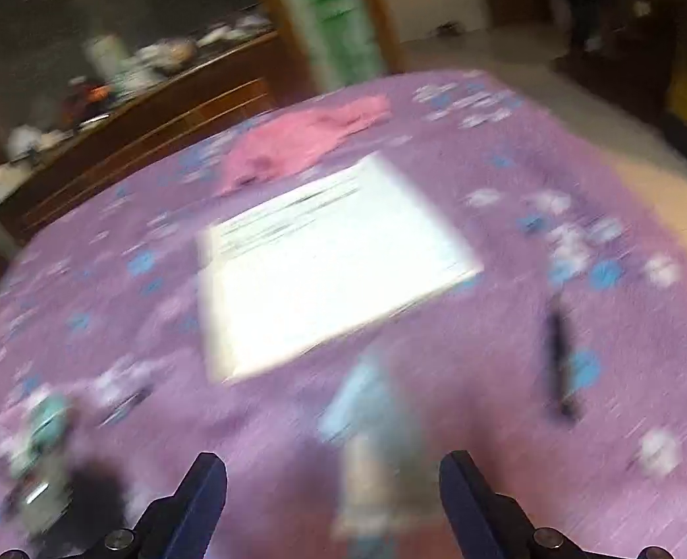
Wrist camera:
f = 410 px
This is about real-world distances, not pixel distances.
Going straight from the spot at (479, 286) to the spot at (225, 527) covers 7.9 inches.
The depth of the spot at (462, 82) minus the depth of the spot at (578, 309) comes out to 11.9 inches.
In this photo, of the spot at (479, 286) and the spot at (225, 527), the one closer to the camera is the spot at (225, 527).
